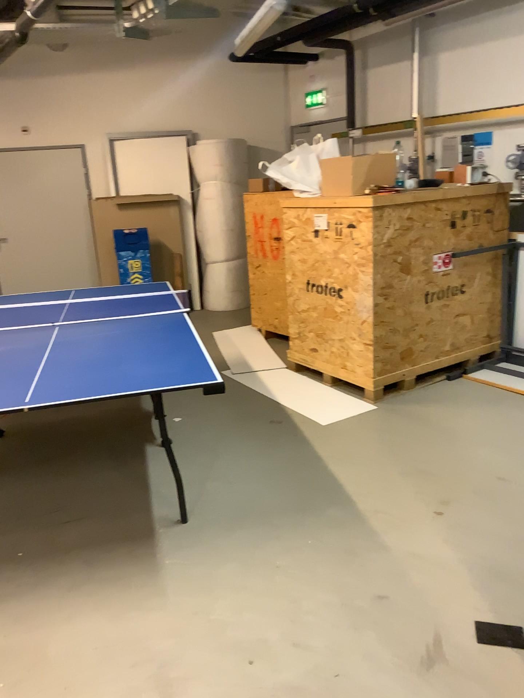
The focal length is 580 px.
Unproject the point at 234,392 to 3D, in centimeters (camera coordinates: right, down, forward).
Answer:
(-19, 38, 431)

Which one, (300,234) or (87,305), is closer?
(87,305)

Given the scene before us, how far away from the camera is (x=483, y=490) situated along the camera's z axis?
2805mm

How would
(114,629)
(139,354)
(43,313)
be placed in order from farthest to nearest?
(43,313) → (139,354) → (114,629)

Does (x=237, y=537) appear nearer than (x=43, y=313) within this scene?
Yes

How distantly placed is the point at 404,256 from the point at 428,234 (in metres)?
0.27

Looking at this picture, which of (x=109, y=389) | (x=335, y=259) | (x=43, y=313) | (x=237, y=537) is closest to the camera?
(x=109, y=389)

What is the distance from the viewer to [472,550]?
237 centimetres

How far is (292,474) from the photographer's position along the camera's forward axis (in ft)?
10.2

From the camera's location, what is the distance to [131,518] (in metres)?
2.76

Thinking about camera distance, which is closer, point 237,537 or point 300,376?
point 237,537

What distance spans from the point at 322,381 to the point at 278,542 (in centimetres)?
202

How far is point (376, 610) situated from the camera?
208 cm

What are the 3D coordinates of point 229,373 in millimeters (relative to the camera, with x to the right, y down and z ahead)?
(-257, 262, 4711)

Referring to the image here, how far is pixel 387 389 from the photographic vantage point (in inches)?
165

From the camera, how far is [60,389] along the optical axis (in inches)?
92.4

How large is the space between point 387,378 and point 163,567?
7.25 feet

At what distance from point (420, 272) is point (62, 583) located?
295cm

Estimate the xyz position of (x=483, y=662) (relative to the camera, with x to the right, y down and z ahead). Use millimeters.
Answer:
(705, 1020, 1839)

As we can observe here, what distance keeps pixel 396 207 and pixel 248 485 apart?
6.69 feet

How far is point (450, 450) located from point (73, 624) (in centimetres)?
213

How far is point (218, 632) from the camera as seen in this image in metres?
2.03

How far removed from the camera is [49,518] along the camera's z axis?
2814 mm
